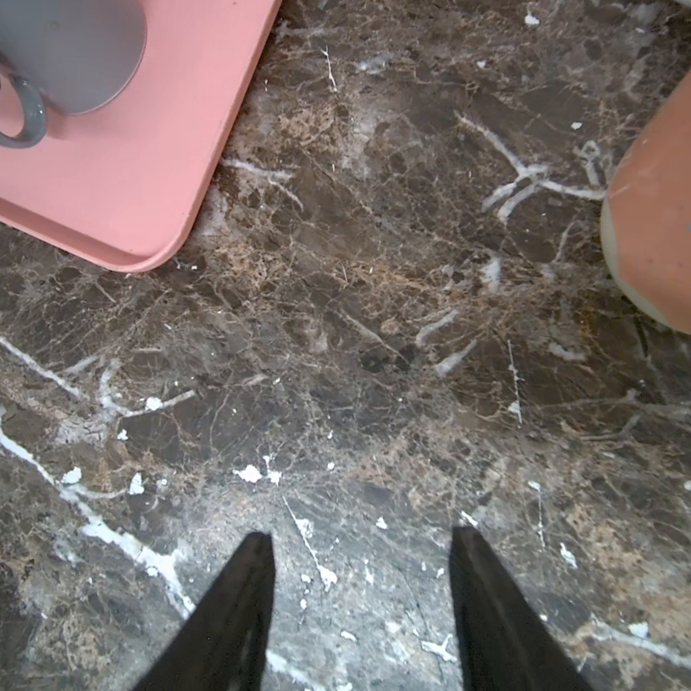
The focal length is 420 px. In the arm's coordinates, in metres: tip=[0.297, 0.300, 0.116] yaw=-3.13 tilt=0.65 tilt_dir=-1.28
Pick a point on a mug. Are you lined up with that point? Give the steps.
Mug: at (41, 18)
Going straight down, the gripper lands at: (403, 464)
Offset right in the image ≈ -0.159 m
Offset up in the image ≈ 0.194 m
Image right, in the arm's axes = (cos(yaw), sin(yaw)) = (cos(-3.13), sin(-3.13)) = (-1.000, -0.012)
Image up, in the arm's axes = (-sin(yaw), cos(yaw)) = (0.012, -1.000)
Move = offset right × image right + offset up × image up = -0.159 × (-1.000, -0.012) + 0.194 × (0.012, -1.000) = (0.161, -0.192) m
Target = tip + move = (0.297, 0.300) + (0.161, -0.192) = (0.458, 0.108) m
Length of the move = √(0.161² + (-0.192)²) = 0.251 m
Lined up (within 0.02 m)? 0.251 ≥ 0.02, so no
